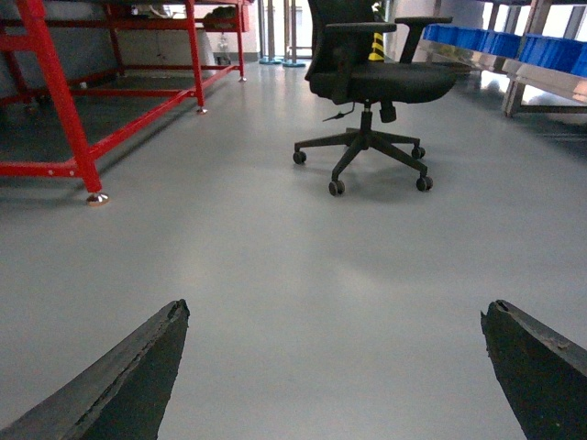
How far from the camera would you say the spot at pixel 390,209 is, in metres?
The spot at pixel 390,209 sits about 1.385 metres away.
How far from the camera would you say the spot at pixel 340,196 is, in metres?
The spot at pixel 340,196 sits about 1.477 metres away.
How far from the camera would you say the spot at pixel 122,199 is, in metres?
The spot at pixel 122,199 sits about 1.440 metres away.
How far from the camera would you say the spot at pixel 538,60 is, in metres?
The spot at pixel 538,60 sits about 2.045 metres away.
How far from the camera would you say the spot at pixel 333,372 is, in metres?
The spot at pixel 333,372 sits about 0.767 metres away.
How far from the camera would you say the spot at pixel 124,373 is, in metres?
The spot at pixel 124,373 sits about 0.074 metres away.
